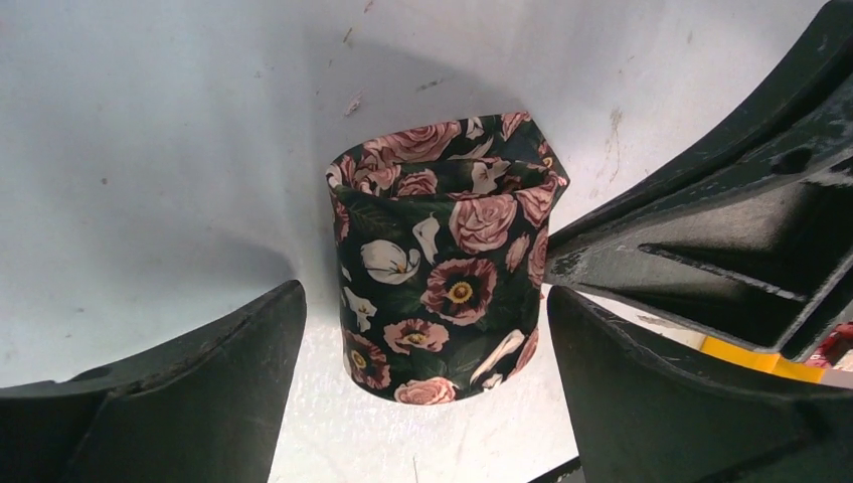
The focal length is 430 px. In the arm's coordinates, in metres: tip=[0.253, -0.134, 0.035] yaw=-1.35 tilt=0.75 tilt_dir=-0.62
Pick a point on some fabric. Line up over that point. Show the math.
Fabric: at (449, 216)
Where the gripper would land: (422, 293)
Gap right in the image ≈ -0.010 m, ignoring height (the point only appears right of the landing spot because of the viewpoint)
Gap up in the image ≈ 0.039 m
Image right, in the arm's axes = (cos(yaw), sin(yaw)) = (cos(-1.35), sin(-1.35)) = (0.219, -0.976)
Image up, in the arm's axes = (-sin(yaw), cos(yaw)) = (0.976, 0.219)
Move = gap right * image right + gap up * image up = -0.010 * (0.219, -0.976) + 0.039 * (0.976, 0.219) = (0.036, 0.018) m
Goal = tip + move = (0.253, -0.134) + (0.036, 0.018) = (0.289, -0.116) m
Length of the move = sqrt(0.036^2 + 0.018^2) = 0.040 m
Lined up before the move (within 0.02 m)? 0.040 >= 0.02, so no
